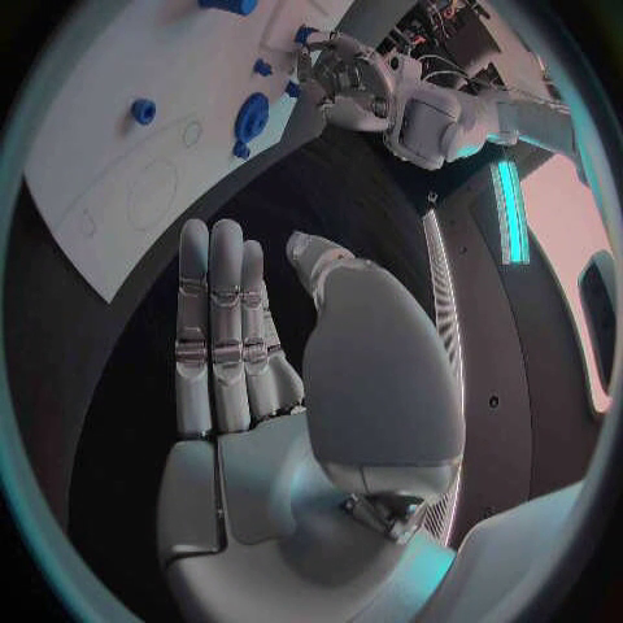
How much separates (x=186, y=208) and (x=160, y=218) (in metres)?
0.044

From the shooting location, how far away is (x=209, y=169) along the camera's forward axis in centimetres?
18.5

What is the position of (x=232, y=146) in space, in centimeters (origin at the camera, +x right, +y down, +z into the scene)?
(-10.5, -19.0, 19.5)

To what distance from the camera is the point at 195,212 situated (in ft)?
0.759

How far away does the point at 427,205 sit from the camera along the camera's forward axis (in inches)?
84.76

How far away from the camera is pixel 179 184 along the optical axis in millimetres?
150

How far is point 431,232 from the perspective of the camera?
6.325ft

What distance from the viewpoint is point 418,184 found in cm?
206.0

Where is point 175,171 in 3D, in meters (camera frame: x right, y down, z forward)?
(-0.137, -0.118, 0.132)

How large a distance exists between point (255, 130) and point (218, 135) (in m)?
0.053

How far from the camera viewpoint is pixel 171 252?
0.225 metres

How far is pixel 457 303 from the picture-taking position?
1241 millimetres

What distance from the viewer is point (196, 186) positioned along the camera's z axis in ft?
0.594

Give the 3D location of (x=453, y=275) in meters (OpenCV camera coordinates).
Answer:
(1.469, -0.291, 1.381)
